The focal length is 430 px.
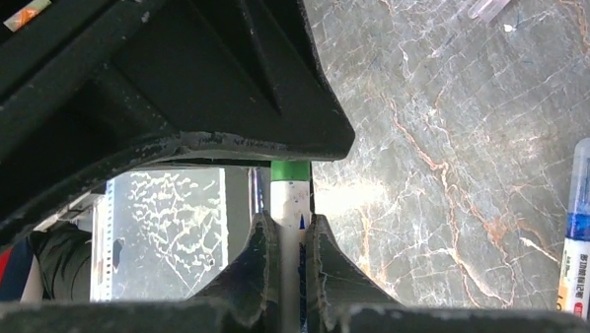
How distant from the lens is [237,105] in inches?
4.03

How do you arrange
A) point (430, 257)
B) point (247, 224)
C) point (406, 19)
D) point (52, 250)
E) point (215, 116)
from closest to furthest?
point (215, 116), point (430, 257), point (406, 19), point (247, 224), point (52, 250)

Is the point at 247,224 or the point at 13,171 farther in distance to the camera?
the point at 247,224

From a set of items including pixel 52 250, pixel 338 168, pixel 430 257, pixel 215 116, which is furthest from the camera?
pixel 52 250

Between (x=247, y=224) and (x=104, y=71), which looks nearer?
(x=104, y=71)

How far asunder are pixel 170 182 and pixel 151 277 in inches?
4.93

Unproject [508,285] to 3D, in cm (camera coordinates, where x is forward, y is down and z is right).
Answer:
(20.7, 5.9, 10.5)

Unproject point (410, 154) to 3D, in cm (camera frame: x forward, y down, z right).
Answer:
(26.0, -0.7, 7.1)

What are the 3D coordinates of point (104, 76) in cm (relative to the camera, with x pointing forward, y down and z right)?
(7.1, -1.5, -3.1)

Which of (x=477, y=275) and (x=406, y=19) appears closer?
(x=477, y=275)

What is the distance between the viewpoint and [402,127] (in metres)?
0.27

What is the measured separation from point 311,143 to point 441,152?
14.2cm

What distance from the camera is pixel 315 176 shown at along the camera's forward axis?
12.83 inches

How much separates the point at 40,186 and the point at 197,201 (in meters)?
0.41

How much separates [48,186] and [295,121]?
70 millimetres

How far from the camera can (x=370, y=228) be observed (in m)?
0.28

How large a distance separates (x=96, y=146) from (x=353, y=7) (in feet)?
0.90

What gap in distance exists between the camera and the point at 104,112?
7.2cm

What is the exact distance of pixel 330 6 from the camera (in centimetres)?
33.3

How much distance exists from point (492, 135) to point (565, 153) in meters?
0.04

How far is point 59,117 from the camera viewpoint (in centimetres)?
7.1

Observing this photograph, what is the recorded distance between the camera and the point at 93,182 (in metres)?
0.07

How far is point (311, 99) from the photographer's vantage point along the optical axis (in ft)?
0.42
